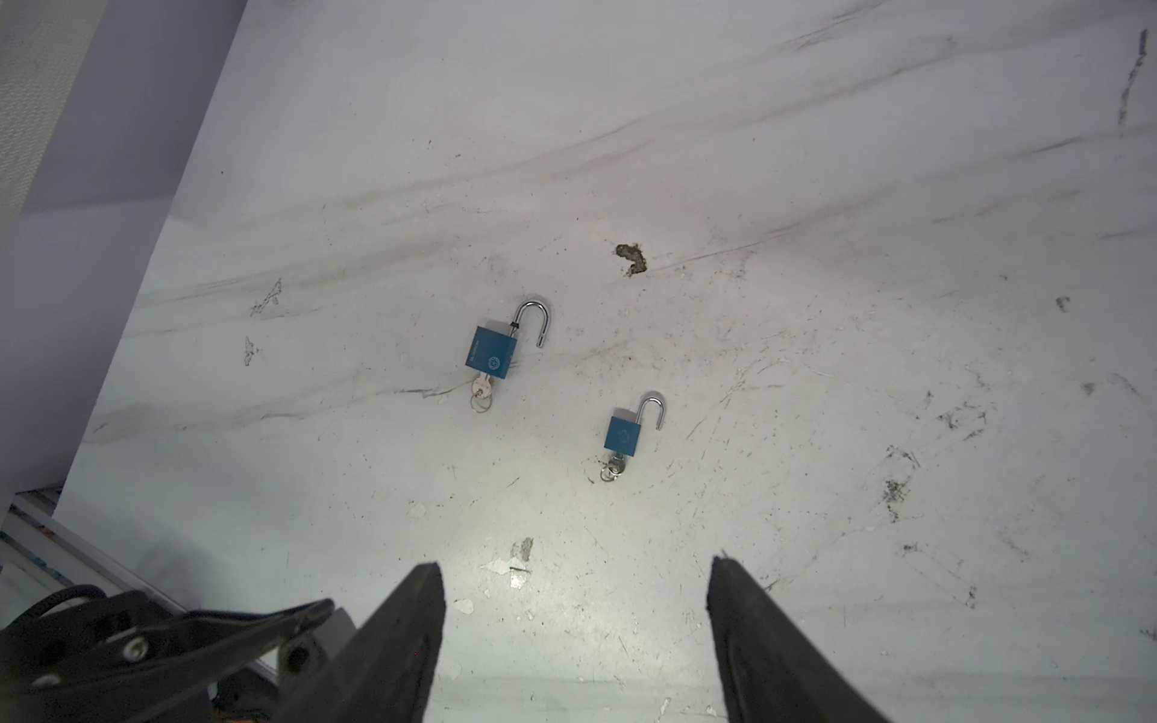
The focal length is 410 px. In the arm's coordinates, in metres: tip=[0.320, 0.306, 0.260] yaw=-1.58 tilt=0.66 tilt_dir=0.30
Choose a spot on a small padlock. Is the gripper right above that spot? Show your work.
Small padlock: pixel (624, 430)
Going straight down, the gripper lands at: (637, 466)
Offset right in the picture: about -0.008 m
Offset up in the picture: about 0.027 m
Picture right, in the arm's axes = (cos(yaw), sin(yaw)) = (cos(-1.58), sin(-1.58)) = (-0.009, -1.000)
Picture up, in the arm's axes = (-sin(yaw), cos(yaw)) = (1.000, -0.009)
Move = offset right * picture right + offset up * picture up = -0.008 * (-0.009, -1.000) + 0.027 * (1.000, -0.009) = (0.027, 0.008) m
Target = tip + move = (0.320, 0.306) + (0.027, 0.008) = (0.347, 0.314) m
Length of the move = sqrt(0.027^2 + 0.008^2) = 0.028 m
Lined up (within 0.02 m)? 0.028 >= 0.02, so no
